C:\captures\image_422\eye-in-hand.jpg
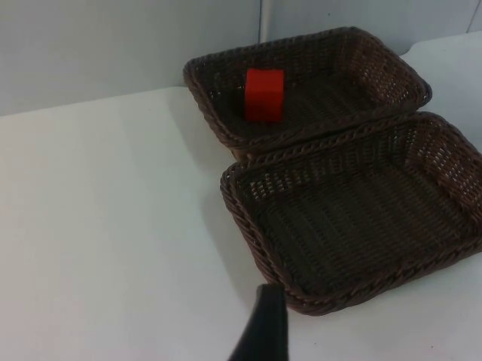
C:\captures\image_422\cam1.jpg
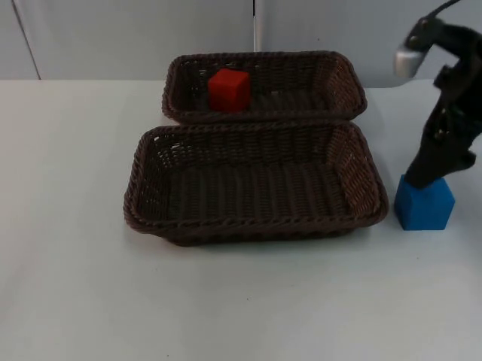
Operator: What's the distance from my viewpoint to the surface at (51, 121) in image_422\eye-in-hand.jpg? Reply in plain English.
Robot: The depth of the surface at (51, 121) in image_422\eye-in-hand.jpg is 0.641 metres.
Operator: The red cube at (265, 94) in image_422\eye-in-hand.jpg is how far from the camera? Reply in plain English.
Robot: The camera is separated from the red cube at (265, 94) in image_422\eye-in-hand.jpg by 0.588 metres.
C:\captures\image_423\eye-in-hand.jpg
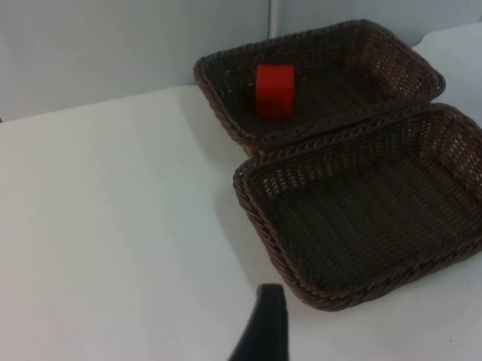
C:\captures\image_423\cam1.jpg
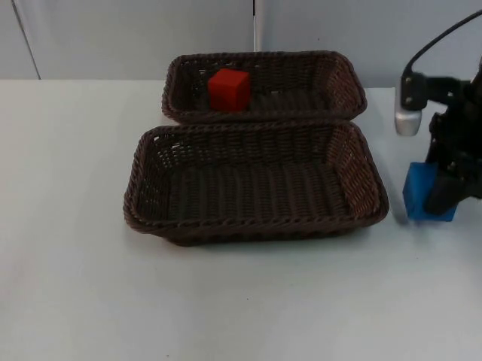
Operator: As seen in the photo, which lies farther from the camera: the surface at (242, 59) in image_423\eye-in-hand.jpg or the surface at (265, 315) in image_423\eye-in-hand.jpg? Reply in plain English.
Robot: Of the surface at (242, 59) in image_423\eye-in-hand.jpg and the surface at (265, 315) in image_423\eye-in-hand.jpg, the camera is farther from the surface at (242, 59) in image_423\eye-in-hand.jpg.
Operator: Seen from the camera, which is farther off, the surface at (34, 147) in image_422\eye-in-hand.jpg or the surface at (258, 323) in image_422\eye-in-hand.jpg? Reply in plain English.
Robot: Of the surface at (34, 147) in image_422\eye-in-hand.jpg and the surface at (258, 323) in image_422\eye-in-hand.jpg, the camera is farther from the surface at (34, 147) in image_422\eye-in-hand.jpg.
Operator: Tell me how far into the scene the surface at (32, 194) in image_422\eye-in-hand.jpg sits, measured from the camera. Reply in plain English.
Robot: Along the camera's viewing axis, the surface at (32, 194) in image_422\eye-in-hand.jpg is 0.554 metres out.
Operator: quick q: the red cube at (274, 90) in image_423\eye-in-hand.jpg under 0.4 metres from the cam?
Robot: no
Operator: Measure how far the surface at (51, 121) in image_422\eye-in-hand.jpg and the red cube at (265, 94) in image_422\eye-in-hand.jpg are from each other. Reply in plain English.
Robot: A string stretched from the surface at (51, 121) in image_422\eye-in-hand.jpg to the red cube at (265, 94) in image_422\eye-in-hand.jpg would measure 0.298 metres.
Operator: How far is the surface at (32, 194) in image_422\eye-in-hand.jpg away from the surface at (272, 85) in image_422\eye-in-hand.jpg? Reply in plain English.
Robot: The Euclidean distance from the surface at (32, 194) in image_422\eye-in-hand.jpg to the surface at (272, 85) in image_422\eye-in-hand.jpg measures 0.323 metres.
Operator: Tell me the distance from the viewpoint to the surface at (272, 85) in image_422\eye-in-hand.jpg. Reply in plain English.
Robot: The surface at (272, 85) in image_422\eye-in-hand.jpg sits 0.591 metres from the camera.
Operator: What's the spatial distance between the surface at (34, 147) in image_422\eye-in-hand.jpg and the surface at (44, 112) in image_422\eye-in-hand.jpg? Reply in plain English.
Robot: Between the surface at (34, 147) in image_422\eye-in-hand.jpg and the surface at (44, 112) in image_422\eye-in-hand.jpg, the distance is 0.071 metres.
